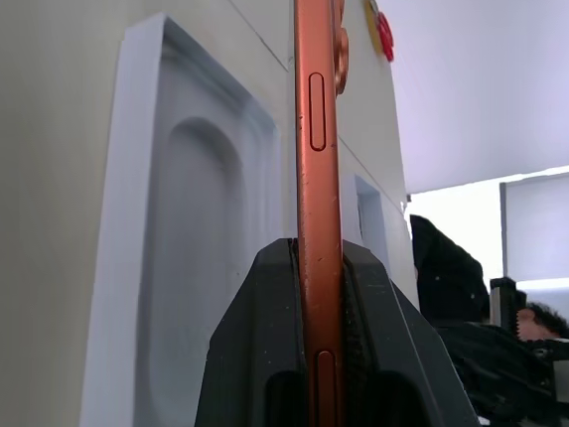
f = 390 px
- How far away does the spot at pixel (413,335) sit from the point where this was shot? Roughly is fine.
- roughly 62 mm
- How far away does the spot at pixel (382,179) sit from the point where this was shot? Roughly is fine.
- roughly 593 mm
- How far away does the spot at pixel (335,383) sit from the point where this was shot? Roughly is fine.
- roughly 68 mm
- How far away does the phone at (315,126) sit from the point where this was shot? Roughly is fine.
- roughly 79 mm
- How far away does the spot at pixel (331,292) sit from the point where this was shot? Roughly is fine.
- roughly 72 mm
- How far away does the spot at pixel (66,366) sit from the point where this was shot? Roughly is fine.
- roughly 112 mm
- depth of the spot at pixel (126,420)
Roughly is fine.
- roughly 123 mm
